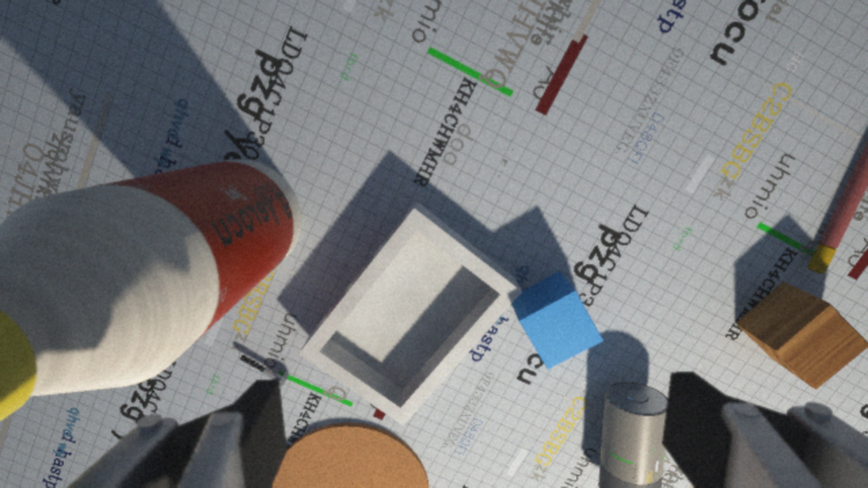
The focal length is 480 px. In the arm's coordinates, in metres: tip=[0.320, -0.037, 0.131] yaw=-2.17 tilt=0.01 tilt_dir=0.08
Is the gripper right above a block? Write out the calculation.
Block: pixel (803, 334)
Going straight down, the gripper lands at: (454, 260)
Gap right in the picture ≈ 0.170 m
Gap up in the picture ≈ -0.031 m
Picture right, in the arm's axes = (cos(yaw), sin(yaw)) = (cos(-2.17), sin(-2.17)) = (-0.564, -0.826)
Picture up, in the arm's axes = (-sin(yaw), cos(yaw)) = (0.826, -0.564)
Move = gap right × picture right + gap up × picture up = 0.170 × (-0.564, -0.826) + (-0.031) × (0.826, -0.564) = (-0.121, -0.123) m
Goal = tip + move = (0.320, -0.037) + (-0.121, -0.123) = (0.199, -0.160) m
Distance to move = √((-0.121)² + (-0.123)²) = 0.173 m
Lined up (within 0.02 m)? 0.173 ≥ 0.02, so no
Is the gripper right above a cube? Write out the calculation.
Cube: pixel (555, 320)
Going straight down, the gripper lands at: (454, 260)
Gap right in the picture ≈ 0.048 m
Gap up in the picture ≈ -0.023 m
Picture right, in the arm's axes = (cos(yaw), sin(yaw)) = (cos(-2.17), sin(-2.17)) = (-0.564, -0.826)
Picture up, in the arm's axes = (-sin(yaw), cos(yaw)) = (0.826, -0.564)
Move = gap right × picture right + gap up × picture up = 0.048 × (-0.564, -0.826) + (-0.023) × (0.826, -0.564) = (-0.046, -0.027) m
Goal = tip + move = (0.320, -0.037) + (-0.046, -0.027) = (0.274, -0.064) m
Distance to move = √((-0.046)² + (-0.027)²) = 0.053 m
Lined up (within 0.02 m)? 0.053 ≥ 0.02, so no
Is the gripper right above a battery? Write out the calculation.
Battery: pixel (632, 437)
Going straight down, the gripper lands at: (454, 260)
Gap right in the picture ≈ 0.092 m
Gap up in the picture ≈ -0.089 m
Picture right, in the arm's axes = (cos(yaw), sin(yaw)) = (cos(-2.17), sin(-2.17)) = (-0.564, -0.826)
Picture up, in the arm's axes = (-sin(yaw), cos(yaw)) = (0.826, -0.564)
Move = gap right × picture right + gap up × picture up = 0.092 × (-0.564, -0.826) + (-0.089) × (0.826, -0.564) = (-0.125, -0.026) m
Goal = tip + move = (0.320, -0.037) + (-0.125, -0.026) = (0.195, -0.063) m
Distance to move = √((-0.125)² + (-0.026)²) = 0.128 m
Lined up (within 0.02 m)? 0.128 ≥ 0.02, so no
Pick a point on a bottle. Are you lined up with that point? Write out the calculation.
Bottle: pixel (132, 273)
Going straight down, the gripper lands at: (454, 260)
Gap right in the picture ≈ -0.089 m
Gap up in the picture ≈ 0.035 m, after correcting for the viewing angle (in raw pixels, the point is below the landing spot)
Picture right, in the arm's axes = (cos(yaw), sin(yaw)) = (cos(-2.17), sin(-2.17)) = (-0.564, -0.826)
Picture up, in the arm's axes = (-sin(yaw), cos(yaw)) = (0.826, -0.564)
Move = gap right × picture right + gap up × picture up = -0.089 × (-0.564, -0.826) + 0.035 × (0.826, -0.564) = (0.079, 0.054) m
Goal = tip + move = (0.320, -0.037) + (0.079, 0.054) = (0.399, 0.017) m
Distance to move = √(0.079² + 0.054²) = 0.096 m
Lined up (within 0.02 m)? 0.096 ≥ 0.02, so no
